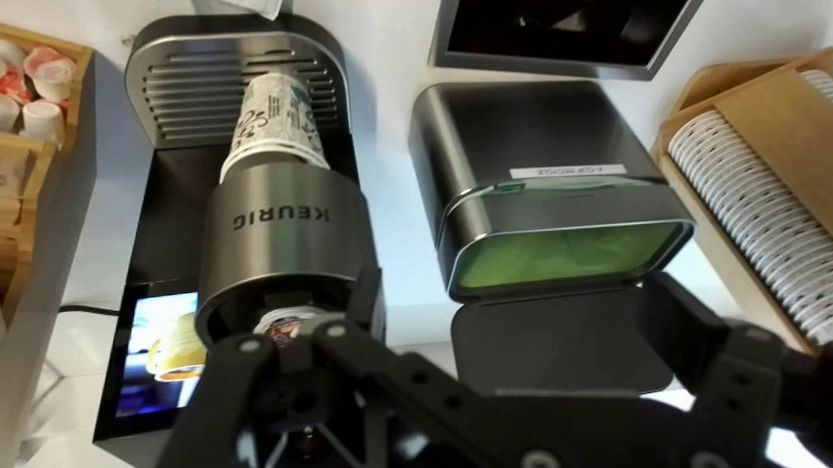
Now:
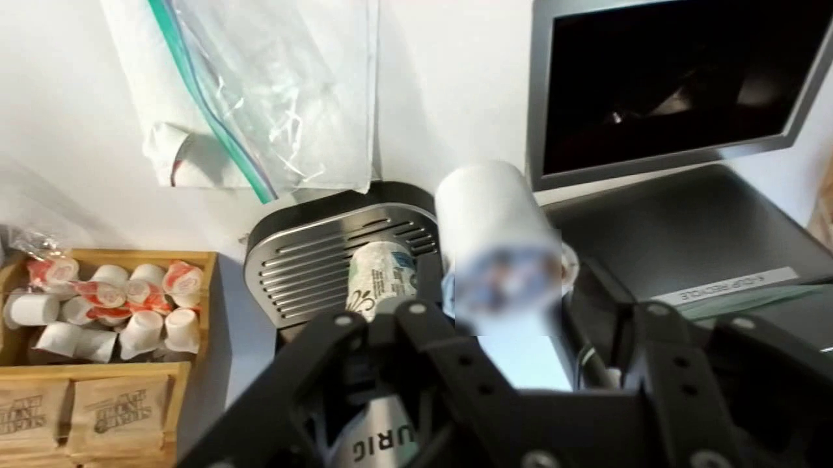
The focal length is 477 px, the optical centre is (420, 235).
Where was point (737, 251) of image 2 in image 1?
[587, 148]
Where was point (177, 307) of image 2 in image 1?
[39, 97]
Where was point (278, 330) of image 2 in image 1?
[156, 151]
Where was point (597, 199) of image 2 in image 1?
[488, 88]
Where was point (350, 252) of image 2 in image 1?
[247, 79]
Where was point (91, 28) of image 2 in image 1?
out of view
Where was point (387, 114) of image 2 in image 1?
out of view
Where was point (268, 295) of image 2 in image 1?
[150, 107]
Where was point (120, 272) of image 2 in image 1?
out of view
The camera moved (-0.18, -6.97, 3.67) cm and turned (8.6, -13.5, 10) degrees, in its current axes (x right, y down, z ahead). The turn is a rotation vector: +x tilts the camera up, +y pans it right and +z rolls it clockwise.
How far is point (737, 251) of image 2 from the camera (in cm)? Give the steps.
In image 1: (587, 148)
Lens distortion: small
With the camera's turn undone = (587, 148) rotated by (-8.6, 13.5, -10) degrees = (707, 174)
Shift in y = 174 - 251 = -77 px
Pixels from centre = 174 - 235 = -61 px
Depth = (focal length * move down - pixels from centre * move ahead) / shift = (477 * (-6.97) - (-61) * 3.67) / (-77) = (-3324.69 - (-223.87)) / (-77) = -3100.82 / (-77) = 40.3 cm
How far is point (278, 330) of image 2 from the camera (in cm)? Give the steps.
In image 1: (156, 151)
Lens distortion: small
With the camera's turn undone = (156, 151) rotated by (-8.6, 13.5, -10) degrees = (286, 261)
Shift in y = 261 - 330 = -69 px
Pixels from centre = 261 - 235 = 26 px
Depth = (focal length * move down - pixels from centre * move ahead) / shift = (477 * (-6.97) - 26 * 3.67) / (-69) = (-3324.69 - 95.42) / (-69) = -3420.11 / (-69) = 49.6 cm
